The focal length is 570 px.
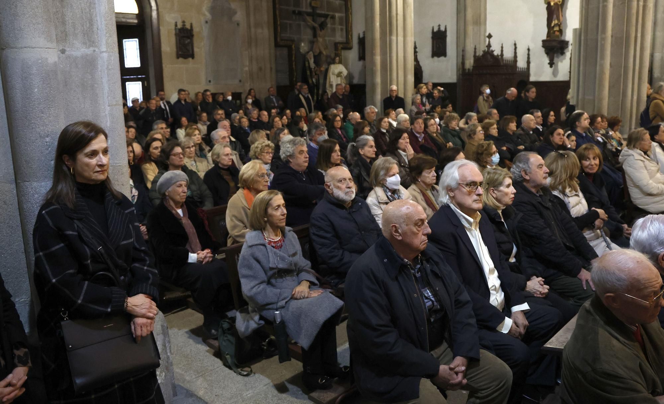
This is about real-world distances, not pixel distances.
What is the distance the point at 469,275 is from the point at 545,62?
14.7 metres

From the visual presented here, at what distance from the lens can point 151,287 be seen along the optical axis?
2.62m

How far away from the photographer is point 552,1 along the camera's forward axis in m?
15.6

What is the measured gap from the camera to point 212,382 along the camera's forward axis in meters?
3.58

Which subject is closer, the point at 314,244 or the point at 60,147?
the point at 60,147

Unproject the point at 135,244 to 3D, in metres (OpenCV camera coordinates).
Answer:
(-0.90, 0.19, 2.63)

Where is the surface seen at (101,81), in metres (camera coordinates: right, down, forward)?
(-1.19, -0.62, 2.96)

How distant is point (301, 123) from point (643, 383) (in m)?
10.0

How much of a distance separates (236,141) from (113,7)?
5769 mm

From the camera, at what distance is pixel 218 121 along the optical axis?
1123 cm

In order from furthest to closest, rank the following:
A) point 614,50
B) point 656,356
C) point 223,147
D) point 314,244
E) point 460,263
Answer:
point 614,50, point 223,147, point 314,244, point 460,263, point 656,356

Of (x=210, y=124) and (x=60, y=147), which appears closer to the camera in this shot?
(x=60, y=147)

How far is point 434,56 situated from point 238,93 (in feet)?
21.0

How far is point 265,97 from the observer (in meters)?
14.6

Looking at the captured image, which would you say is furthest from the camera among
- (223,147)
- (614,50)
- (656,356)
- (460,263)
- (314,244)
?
(614,50)

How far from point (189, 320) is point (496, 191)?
8.33 feet

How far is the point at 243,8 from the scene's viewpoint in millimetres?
14953

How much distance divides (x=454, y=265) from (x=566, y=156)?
2080 millimetres

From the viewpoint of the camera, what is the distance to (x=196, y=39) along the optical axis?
14078mm

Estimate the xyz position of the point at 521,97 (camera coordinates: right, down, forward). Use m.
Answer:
(4.02, -2.22, 12.23)

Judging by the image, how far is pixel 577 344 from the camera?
2199 mm

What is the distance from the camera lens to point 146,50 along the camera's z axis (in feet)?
44.8

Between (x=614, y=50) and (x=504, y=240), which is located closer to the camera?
(x=504, y=240)
